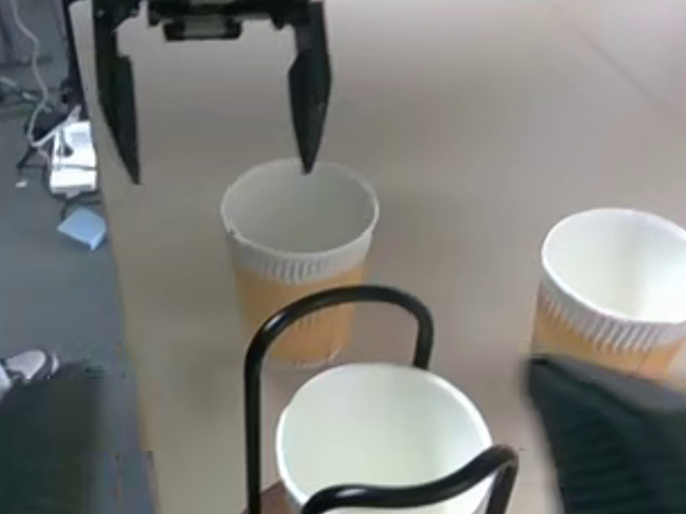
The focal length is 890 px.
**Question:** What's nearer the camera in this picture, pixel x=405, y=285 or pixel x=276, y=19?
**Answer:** pixel x=276, y=19

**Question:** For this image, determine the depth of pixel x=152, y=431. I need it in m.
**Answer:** around 0.401 metres

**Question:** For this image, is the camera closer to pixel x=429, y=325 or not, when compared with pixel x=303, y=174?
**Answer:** yep

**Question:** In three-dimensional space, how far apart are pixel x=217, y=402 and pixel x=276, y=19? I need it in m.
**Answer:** around 0.179 metres

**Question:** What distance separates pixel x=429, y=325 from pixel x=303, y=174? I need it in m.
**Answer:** around 0.137 metres

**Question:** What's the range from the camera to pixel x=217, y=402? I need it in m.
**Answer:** around 0.416 metres

